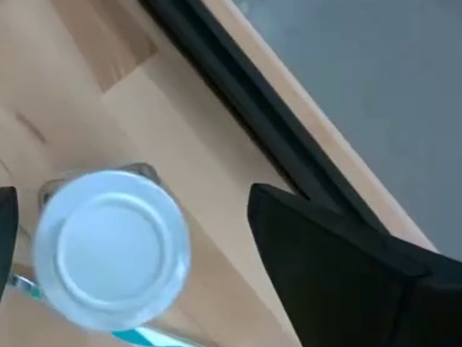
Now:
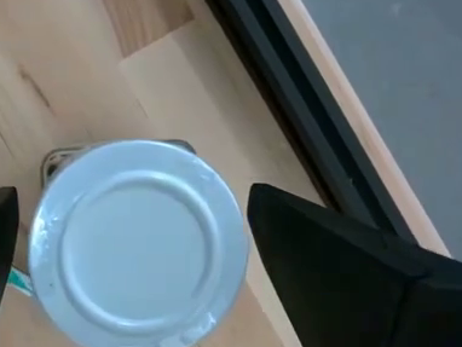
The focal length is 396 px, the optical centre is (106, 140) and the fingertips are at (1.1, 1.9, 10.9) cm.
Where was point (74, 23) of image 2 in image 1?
[57, 69]
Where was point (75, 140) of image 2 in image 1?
[70, 167]
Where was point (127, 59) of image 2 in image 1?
[107, 93]
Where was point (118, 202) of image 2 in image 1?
[95, 217]
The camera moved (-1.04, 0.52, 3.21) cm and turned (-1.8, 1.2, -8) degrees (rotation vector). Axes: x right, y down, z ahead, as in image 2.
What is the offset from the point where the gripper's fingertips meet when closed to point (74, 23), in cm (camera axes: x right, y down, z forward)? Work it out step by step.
Match in image 1: (57, 69)
Lens distortion: small
With the camera's turn undone = (57, 69) rotated by (1.8, -1.2, 8) degrees = (60, 49)
Disparity in y = 49 - 23 = 26 px
Pixels from centre = 49 - 140 = -91 px
Depth = (focal length * move down - pixels from centre * move ahead) / disparity = (396 * 0.52 - (-91) * 3.21) / 26 = (205.92 - (-292.11)) / 26 = 498.03 / 26 = 19.2 cm
Right of the camera = (x - centre x) * depth / focal length = (74 - 106) * 19.2 / 396 = -1.6 cm
Down from the camera = (y - centre y) * depth / focal length = (23 - 140) * 19.2 / 396 = -5.7 cm
From the fingertips = (right, down, depth) - fingertips = (-1.6, -5.7, 19.2) - (1.1, 1.9, 10.9) = (-2.7, -7.6, 8.3) cm
If I closed now, would that point be between the fingertips? no
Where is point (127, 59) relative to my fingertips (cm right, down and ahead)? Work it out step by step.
Match in image 1: (107, 93)
Lens distortion: small
With the camera's turn undone = (107, 93) rotated by (1.8, -1.2, 8) degrees = (106, 80)
Disparity in x = 106 - 127 = -21 px
Pixels from centre = 106 - 106 = 0 px
Depth = (focal length * move right - pixels from centre * move ahead) / disparity = (396 * (-1.04) - 0 * 3.21) / (-21) = (-411.84 - 0) / (-21) = -411.84 / (-21) = 19.6 cm
Right of the camera = (x - centre x) * depth / focal length = (127 - 106) * 19.6 / 396 = 1.0 cm
Down from the camera = (y - centre y) * depth / focal length = (59 - 140) * 19.6 / 396 = -4.0 cm
From the fingertips = (right, down, depth) - fingertips = (1.0, -4.0, 19.6) - (1.1, 1.9, 10.9) = (-0.1, -5.9, 8.7) cm
If I closed now, would that point be between the fingertips? no
